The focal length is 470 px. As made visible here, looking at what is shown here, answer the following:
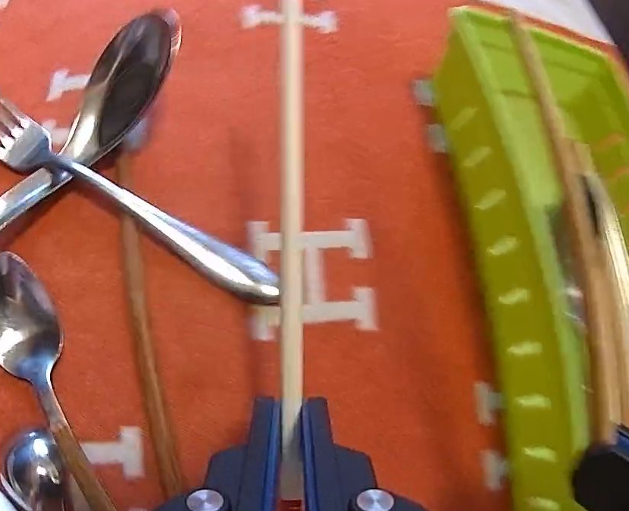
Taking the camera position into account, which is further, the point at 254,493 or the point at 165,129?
the point at 165,129

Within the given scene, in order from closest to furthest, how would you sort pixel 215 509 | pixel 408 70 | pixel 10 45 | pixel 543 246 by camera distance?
pixel 215 509
pixel 543 246
pixel 10 45
pixel 408 70

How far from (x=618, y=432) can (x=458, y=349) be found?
84 millimetres

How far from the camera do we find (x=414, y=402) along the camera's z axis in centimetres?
16.7

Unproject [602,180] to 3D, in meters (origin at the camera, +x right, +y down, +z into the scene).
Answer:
(0.168, -0.046, 0.232)

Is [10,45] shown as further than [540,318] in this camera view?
Yes

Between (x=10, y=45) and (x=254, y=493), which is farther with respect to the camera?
(x=10, y=45)

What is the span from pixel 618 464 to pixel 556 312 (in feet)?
0.211

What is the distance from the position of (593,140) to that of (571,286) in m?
0.108

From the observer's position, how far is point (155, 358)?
0.488ft

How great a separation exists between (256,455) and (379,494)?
28mm

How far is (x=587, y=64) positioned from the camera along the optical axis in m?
0.220

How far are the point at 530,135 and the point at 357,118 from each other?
104 mm

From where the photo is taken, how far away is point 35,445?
0.126m

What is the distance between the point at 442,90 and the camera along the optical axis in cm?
21.0

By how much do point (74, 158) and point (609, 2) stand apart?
884 millimetres

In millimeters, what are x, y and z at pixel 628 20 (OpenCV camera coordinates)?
(545, -413, 594)

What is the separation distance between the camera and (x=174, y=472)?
0.449ft

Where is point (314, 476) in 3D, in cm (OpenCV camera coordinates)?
(0.0, 4.3, 8.4)

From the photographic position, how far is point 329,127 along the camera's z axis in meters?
0.198

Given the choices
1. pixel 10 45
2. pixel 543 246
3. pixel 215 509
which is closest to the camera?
pixel 215 509

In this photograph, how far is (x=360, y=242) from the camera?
7.21 inches

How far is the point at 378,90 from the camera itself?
0.213 meters
